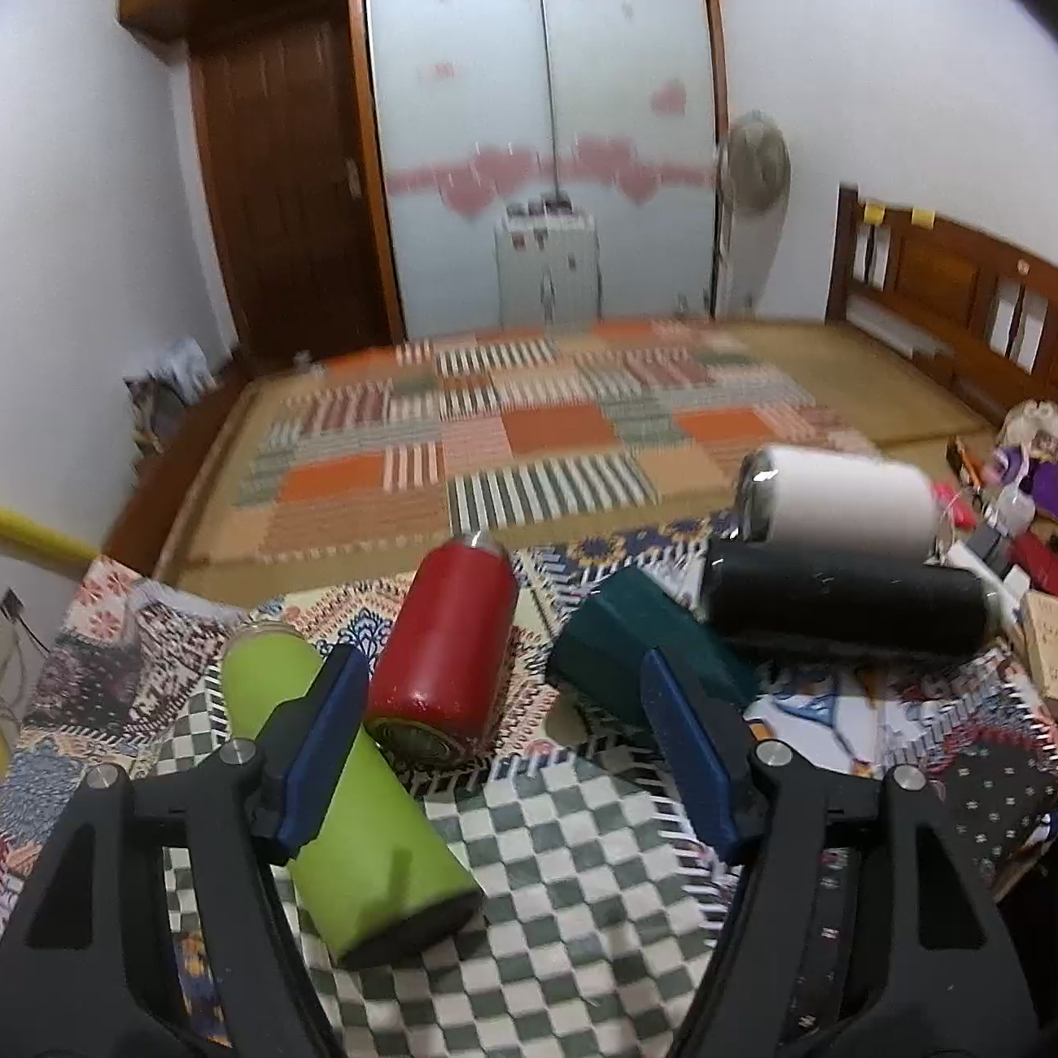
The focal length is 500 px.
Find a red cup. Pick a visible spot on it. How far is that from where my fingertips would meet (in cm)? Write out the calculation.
Where the fingertips would meet: pixel (503, 654), depth ~ 13.1 cm
Red cup: pixel (443, 652), depth ~ 21.9 cm
Forward = object depth - fingertip depth = 21.9 - 13.1 = 8.8 cm
Right of the fingertips ~ -2.7 cm
Down from the fingertips ~ 2.3 cm
Total distance = sqrt(forward**2 + right**2 + down**2) = sqrt(8.8**2 + (-2.7)**2 + 2.3**2) = 9.5 cm
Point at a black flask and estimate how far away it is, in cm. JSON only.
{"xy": [842, 599], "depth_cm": 21.0}
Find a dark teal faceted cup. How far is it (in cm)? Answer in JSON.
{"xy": [614, 656], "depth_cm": 20.1}
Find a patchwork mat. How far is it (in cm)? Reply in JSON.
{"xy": [504, 440], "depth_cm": 82.8}
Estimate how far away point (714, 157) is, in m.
1.643
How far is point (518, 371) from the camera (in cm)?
105.3
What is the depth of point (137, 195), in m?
1.303
